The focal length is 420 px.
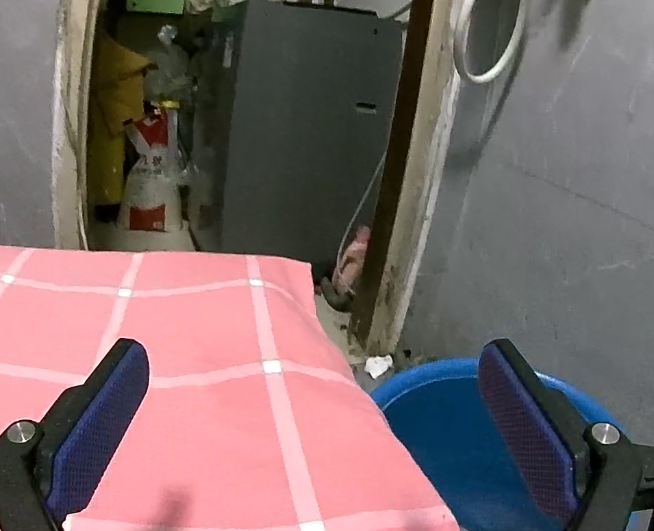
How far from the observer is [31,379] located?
196 millimetres

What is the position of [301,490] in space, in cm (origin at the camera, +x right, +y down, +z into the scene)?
(-1.0, 10.1, 16.8)

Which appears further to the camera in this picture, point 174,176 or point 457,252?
point 174,176

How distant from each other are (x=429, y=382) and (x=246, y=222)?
85.6 cm

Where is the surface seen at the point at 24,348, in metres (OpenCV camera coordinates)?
(-0.193, 0.059, 0.217)

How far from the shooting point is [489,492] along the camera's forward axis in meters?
0.451

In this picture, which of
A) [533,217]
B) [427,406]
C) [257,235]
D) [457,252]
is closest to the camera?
[427,406]

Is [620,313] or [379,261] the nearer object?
[620,313]

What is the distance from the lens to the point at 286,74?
3.328 ft

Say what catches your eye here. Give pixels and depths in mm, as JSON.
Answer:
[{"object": "bucket", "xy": [444, 434], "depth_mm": 444}, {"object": "pink checked cloth", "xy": [44, 341], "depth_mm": 230}, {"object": "white scrap", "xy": [376, 366], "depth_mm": 1032}]

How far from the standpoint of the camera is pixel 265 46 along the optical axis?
0.952 m

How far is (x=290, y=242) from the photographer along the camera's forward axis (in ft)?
4.125

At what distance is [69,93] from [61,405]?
2.190 feet

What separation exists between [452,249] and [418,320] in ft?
0.685

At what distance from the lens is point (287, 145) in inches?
43.68

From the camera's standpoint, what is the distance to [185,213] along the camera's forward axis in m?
1.614

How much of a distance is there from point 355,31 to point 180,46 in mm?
757

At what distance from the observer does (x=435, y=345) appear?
1.057 m
